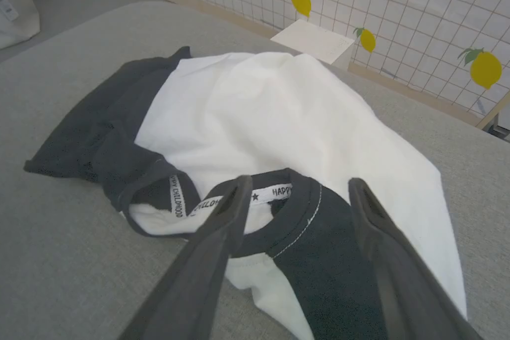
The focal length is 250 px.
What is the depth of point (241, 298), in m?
0.17
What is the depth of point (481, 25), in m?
0.58
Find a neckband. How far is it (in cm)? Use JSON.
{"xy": [295, 193], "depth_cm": 16.7}
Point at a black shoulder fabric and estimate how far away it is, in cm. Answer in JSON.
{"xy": [331, 260], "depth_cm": 15.8}
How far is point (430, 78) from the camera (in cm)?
73.6
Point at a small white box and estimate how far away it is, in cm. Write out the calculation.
Pixel: (316, 42)
Edges: (283, 29), (344, 52)
Span in pixels = sqrt((344 - 283)**2 + (52 - 29)**2) = 65 px
Real span ~ 21.8 cm
Depth = focal length * real span / span in pixels = 250 * 21.8 / 65 = 83.8 cm
